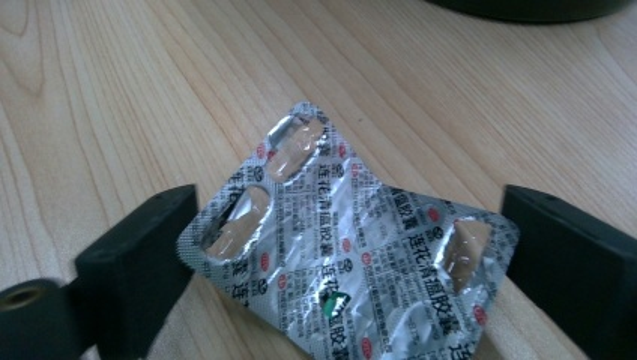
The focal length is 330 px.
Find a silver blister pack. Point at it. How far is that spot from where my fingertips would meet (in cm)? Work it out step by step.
Where the fingertips would meet: pixel (343, 204), depth ≈ 11.2 cm
Silver blister pack: pixel (364, 263), depth ≈ 9.7 cm
Ahead = object depth - fingertip depth = 9.7 - 11.2 = -1.5 cm
Right of the fingertips ≈ 0.5 cm
Down from the fingertips ≈ 1.6 cm
Distance = √(ahead² + right² + down²) = √((-1.5)² + 0.5² + 1.6²) = 2.2 cm
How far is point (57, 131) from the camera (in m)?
0.126
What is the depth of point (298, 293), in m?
0.094
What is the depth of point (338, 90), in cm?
13.6
